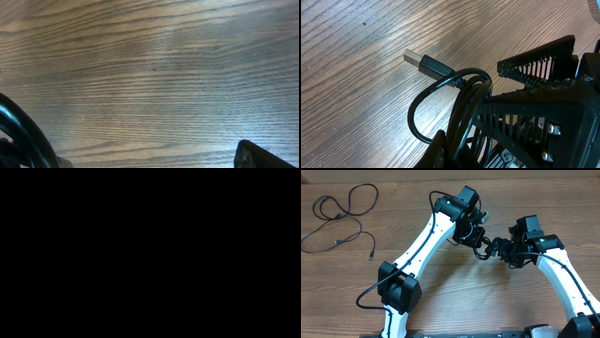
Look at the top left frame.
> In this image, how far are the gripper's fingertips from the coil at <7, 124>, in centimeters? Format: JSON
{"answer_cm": 4.7}
